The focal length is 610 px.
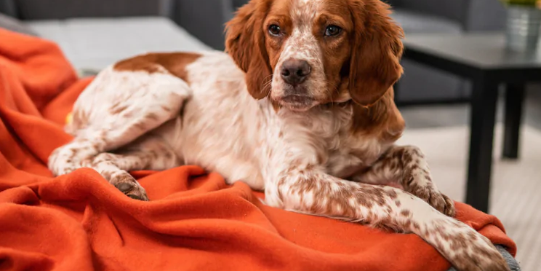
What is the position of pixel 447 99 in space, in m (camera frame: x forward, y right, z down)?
(4.79, 1.41, -0.29)

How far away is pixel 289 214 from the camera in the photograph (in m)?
1.43

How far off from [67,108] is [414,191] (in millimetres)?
1235

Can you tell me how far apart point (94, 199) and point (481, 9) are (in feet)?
13.7

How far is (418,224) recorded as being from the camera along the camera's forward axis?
4.26 feet

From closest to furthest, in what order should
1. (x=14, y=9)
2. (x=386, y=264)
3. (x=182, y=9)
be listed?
(x=386, y=264), (x=14, y=9), (x=182, y=9)

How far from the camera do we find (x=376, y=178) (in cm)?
167

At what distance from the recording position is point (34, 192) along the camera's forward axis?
4.74ft

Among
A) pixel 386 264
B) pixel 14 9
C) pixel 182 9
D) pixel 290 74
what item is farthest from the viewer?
pixel 182 9

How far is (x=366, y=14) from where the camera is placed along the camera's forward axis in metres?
1.50

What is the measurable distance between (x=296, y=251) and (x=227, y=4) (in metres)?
3.68

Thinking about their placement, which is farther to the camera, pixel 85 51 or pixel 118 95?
pixel 85 51

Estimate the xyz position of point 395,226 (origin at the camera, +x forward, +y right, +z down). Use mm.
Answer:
(1347, 278, 201)

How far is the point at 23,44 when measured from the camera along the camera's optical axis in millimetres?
2232

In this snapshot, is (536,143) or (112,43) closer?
(112,43)

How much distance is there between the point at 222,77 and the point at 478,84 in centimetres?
120

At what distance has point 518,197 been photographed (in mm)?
3020

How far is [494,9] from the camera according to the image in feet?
15.9

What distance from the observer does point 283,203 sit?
148cm

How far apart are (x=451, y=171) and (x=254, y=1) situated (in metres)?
2.09

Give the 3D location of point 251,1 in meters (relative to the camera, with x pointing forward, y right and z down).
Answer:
(1.64, -0.05, -0.36)

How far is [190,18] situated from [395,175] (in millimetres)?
3389

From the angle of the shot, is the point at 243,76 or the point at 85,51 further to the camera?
the point at 85,51
